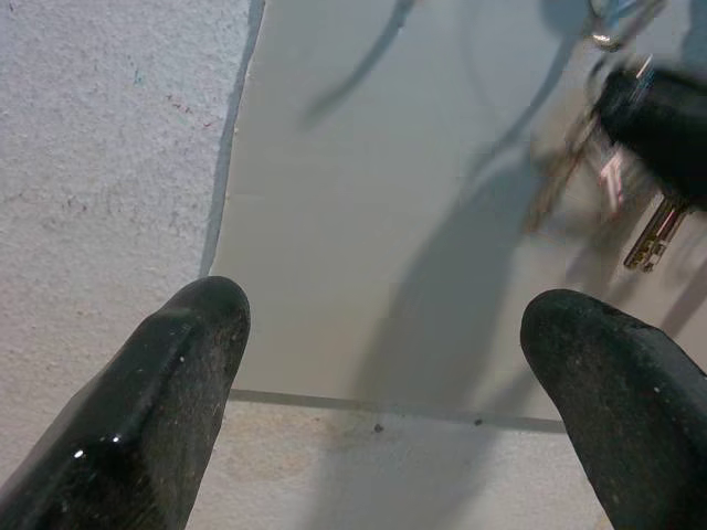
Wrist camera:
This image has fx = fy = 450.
Where along the depth axis is the point at (304, 513), counting from the camera, in centimeters? A rough figure will do.
It's 23 centimetres away.
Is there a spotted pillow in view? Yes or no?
No
Is the point at (362, 112) more distant from the camera than 20 centimetres? Yes or no?
No
Where in the image do you see any keys, and how far from the camera (in centimeters)?
(652, 237), 19 centimetres
